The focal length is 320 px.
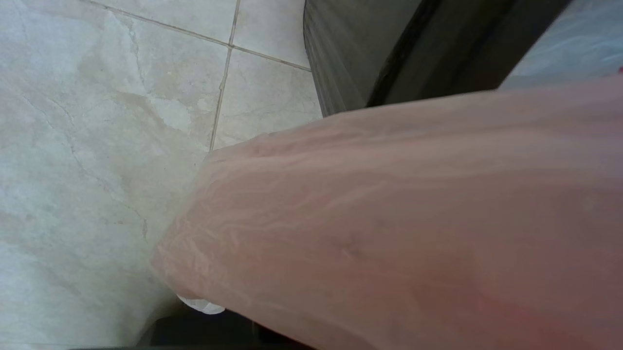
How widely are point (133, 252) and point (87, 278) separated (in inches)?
3.56

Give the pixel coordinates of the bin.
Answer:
(351, 53)

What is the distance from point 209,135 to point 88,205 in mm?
187

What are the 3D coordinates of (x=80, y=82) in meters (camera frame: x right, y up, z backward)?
(-0.234, 0.097, -0.318)

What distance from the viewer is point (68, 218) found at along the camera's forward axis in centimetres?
40.1

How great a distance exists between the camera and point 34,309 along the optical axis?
487 millimetres

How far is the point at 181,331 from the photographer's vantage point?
1.428 feet

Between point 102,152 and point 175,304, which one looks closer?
point 102,152

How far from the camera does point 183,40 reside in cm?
30.0

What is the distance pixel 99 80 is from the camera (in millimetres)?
318

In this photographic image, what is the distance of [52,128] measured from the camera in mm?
341

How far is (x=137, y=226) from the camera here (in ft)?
1.374

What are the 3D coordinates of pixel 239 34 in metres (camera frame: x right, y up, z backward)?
(-0.068, 0.137, -0.300)

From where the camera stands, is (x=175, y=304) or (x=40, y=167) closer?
(x=40, y=167)

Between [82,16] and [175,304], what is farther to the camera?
[175,304]

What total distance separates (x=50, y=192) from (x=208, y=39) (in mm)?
275

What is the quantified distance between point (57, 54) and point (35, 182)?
16.3 cm

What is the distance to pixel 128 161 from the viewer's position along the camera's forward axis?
368 mm
